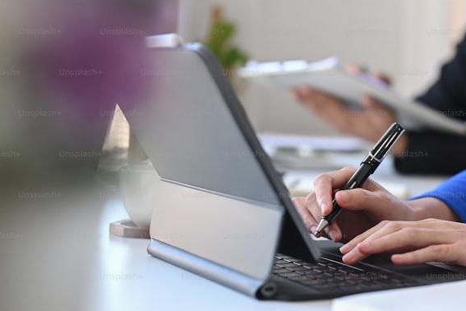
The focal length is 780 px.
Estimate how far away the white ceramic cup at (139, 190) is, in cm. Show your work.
Opposite edges: (148, 161), (135, 225)
True span ≈ 8.1 cm
Span in the image = sqrt((148 - 135)^2 + (225 - 161)^2) = 65 px
Depth = focal length * true span / span in the image = 780 * 8.1 / 65 = 97.2 cm
